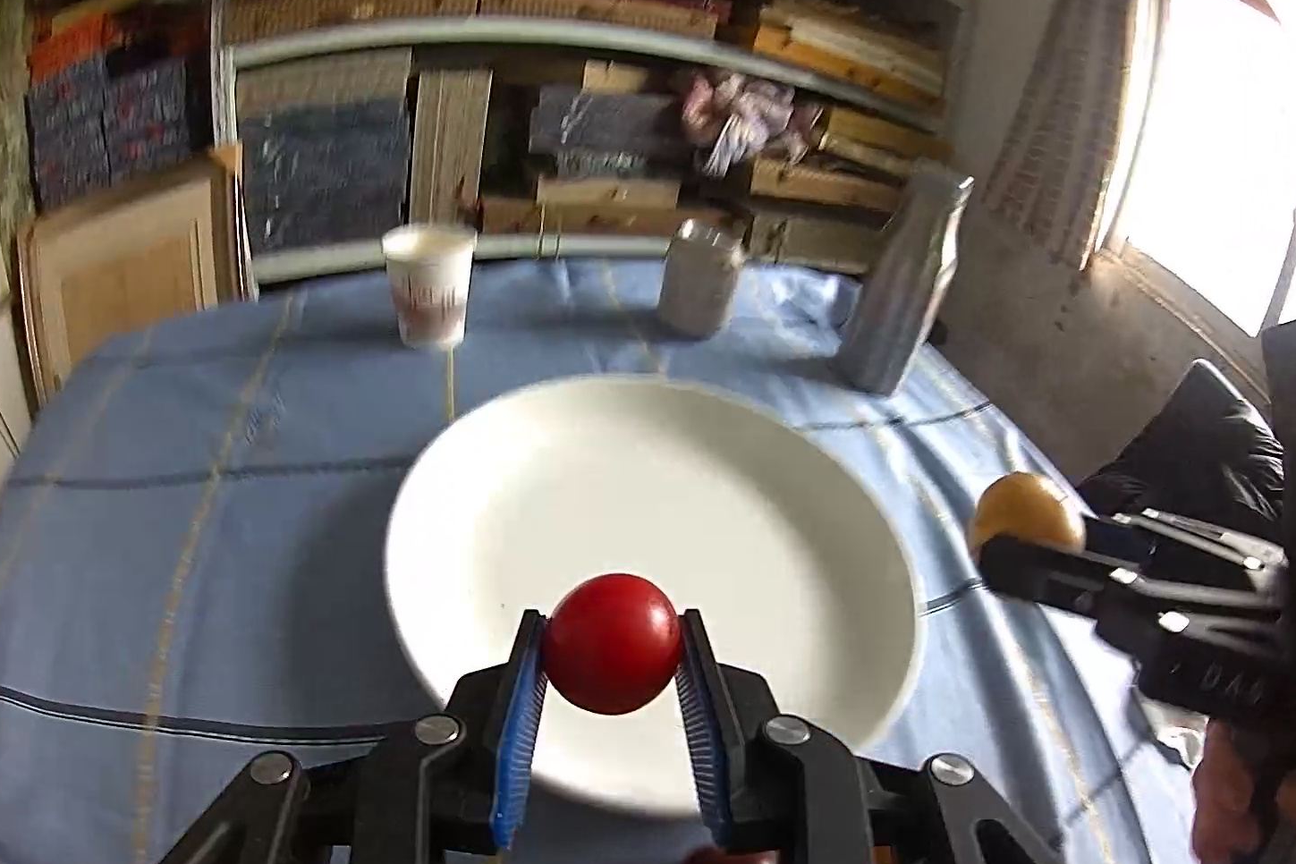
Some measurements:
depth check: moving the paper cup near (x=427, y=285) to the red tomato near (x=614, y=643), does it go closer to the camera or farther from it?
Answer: closer
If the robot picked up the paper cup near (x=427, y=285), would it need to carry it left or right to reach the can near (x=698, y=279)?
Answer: right
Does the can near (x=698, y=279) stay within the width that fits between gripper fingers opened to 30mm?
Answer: no
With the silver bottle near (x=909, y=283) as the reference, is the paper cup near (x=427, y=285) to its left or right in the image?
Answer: left
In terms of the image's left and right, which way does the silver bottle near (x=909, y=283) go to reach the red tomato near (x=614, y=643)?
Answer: left
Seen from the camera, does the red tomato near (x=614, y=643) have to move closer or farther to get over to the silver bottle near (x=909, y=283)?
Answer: farther
